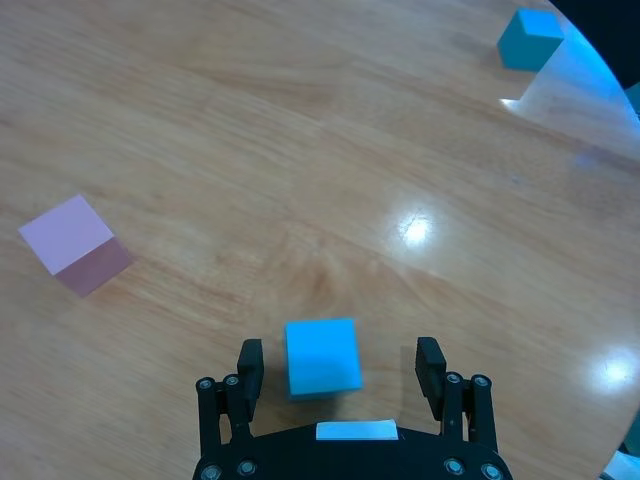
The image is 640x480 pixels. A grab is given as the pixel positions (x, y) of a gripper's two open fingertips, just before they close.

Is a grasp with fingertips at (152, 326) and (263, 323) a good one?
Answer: No

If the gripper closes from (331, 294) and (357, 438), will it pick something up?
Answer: Yes

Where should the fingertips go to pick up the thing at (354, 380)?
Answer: [[260, 370], [369, 361]]

